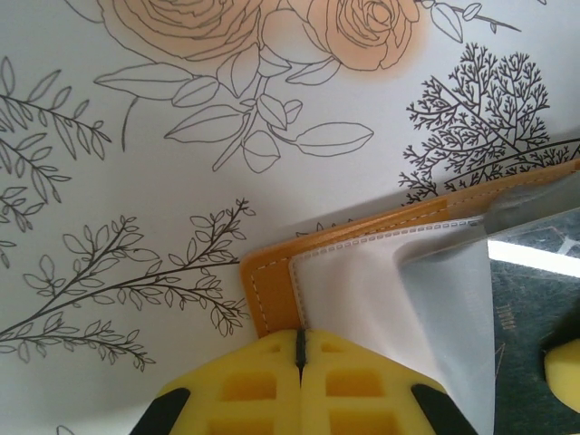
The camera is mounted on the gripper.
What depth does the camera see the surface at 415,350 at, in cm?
It's 9.9cm away.
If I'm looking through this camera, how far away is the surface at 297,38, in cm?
The surface at 297,38 sits about 8.2cm away.
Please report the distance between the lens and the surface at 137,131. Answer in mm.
Somewhere near 77mm.
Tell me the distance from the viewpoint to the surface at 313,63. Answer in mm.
It's about 84mm away.
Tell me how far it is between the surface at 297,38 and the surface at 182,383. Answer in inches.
~3.1in
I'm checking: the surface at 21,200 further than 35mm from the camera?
Yes
